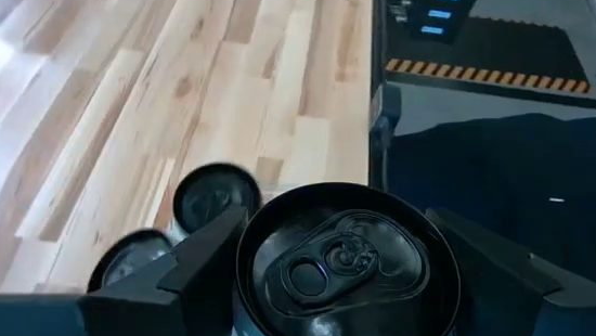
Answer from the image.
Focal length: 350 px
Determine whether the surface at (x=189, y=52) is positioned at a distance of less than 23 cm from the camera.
no
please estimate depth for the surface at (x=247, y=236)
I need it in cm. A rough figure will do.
9 cm
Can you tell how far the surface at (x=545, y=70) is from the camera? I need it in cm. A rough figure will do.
175 cm
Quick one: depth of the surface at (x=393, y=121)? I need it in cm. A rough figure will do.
41 cm
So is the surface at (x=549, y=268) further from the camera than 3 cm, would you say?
yes
